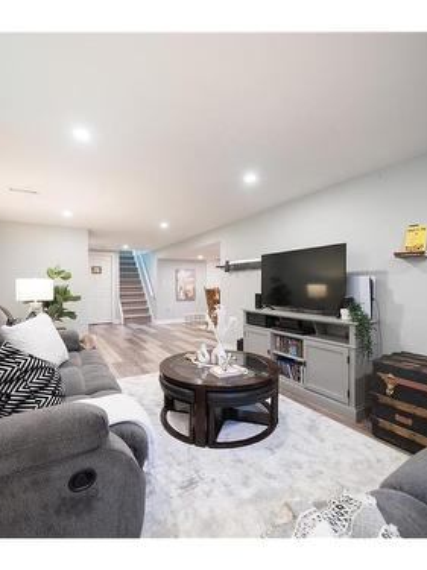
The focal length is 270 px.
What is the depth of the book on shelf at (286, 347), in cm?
302.8
